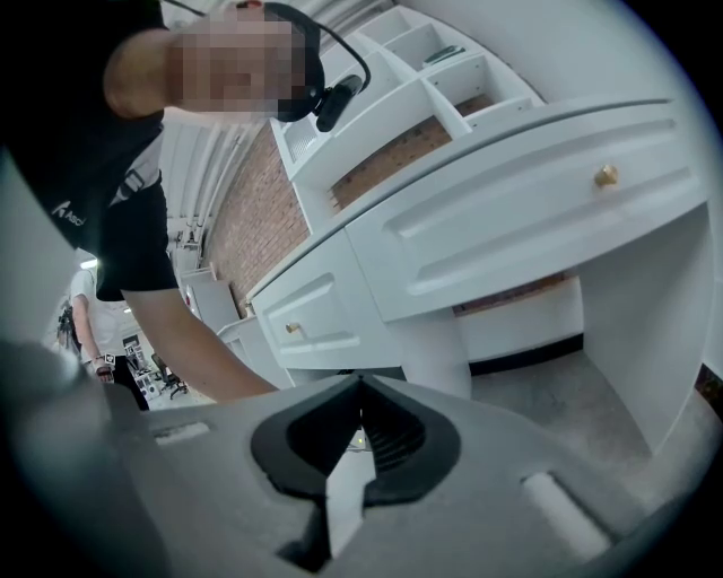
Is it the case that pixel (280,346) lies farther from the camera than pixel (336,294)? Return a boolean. True
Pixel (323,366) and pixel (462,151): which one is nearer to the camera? pixel (462,151)
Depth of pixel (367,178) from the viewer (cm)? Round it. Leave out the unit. 87
